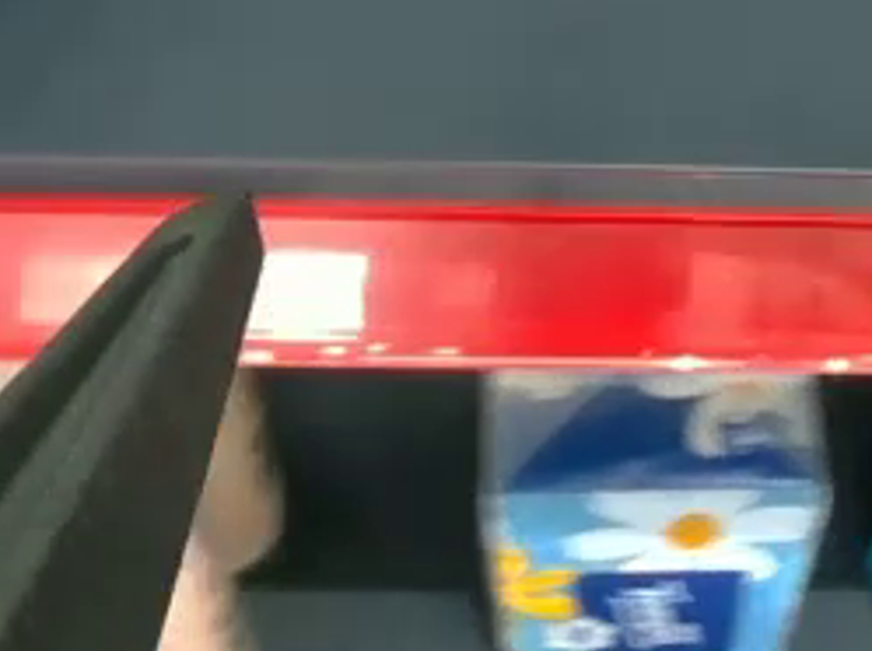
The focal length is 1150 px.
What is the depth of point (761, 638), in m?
0.522
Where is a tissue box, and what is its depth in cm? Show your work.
Location: (653, 467)
Edges: (485, 532), (817, 532)
Apparent size = 817 - 485 = 332 px
Actual size ≈ 13.0 cm
Distance = focal length * actual size / apparent size = 1150 * 13.0 / 332 = 45.0 cm
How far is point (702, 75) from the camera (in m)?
0.268
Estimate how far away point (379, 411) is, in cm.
67.4
